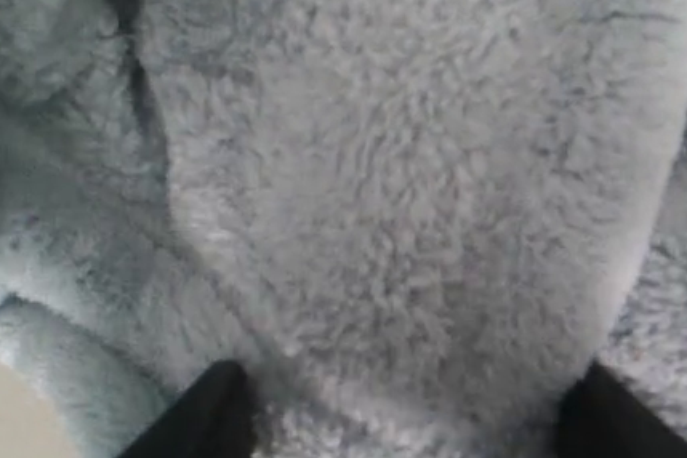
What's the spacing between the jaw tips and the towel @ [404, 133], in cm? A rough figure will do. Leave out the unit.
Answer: 4
